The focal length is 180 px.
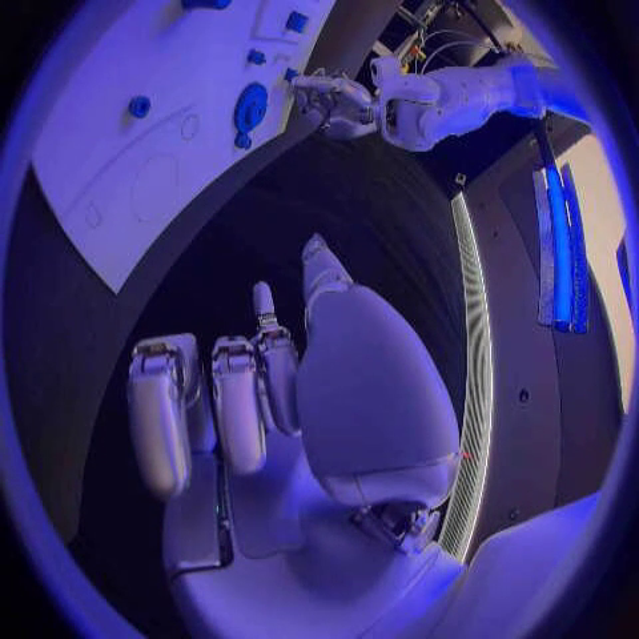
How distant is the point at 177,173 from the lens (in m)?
0.145

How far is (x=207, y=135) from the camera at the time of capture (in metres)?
0.150

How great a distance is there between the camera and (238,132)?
0.196 m

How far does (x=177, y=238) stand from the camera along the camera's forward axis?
222 mm

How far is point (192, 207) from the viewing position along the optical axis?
0.723ft

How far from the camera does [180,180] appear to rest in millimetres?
155
